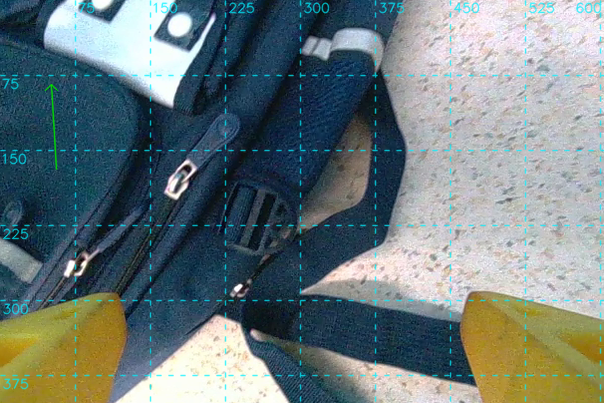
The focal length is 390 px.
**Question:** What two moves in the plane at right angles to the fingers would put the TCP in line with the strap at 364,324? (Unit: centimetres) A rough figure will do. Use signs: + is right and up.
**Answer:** +3, -7

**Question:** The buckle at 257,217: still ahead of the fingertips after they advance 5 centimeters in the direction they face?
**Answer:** Yes.

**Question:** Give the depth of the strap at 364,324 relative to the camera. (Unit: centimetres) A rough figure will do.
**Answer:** 17

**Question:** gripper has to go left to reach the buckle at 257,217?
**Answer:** Yes.

